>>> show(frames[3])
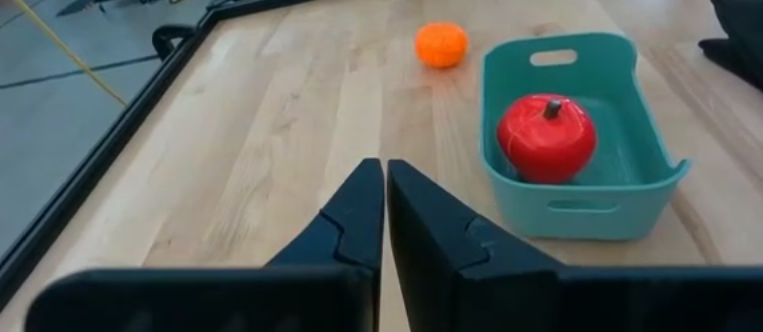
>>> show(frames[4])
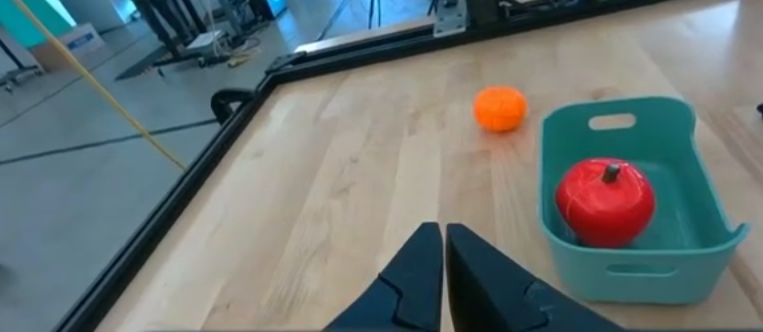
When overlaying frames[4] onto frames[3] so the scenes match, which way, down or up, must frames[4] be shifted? Up
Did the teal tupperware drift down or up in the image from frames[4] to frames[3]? Up
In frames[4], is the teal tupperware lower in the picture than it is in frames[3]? Yes
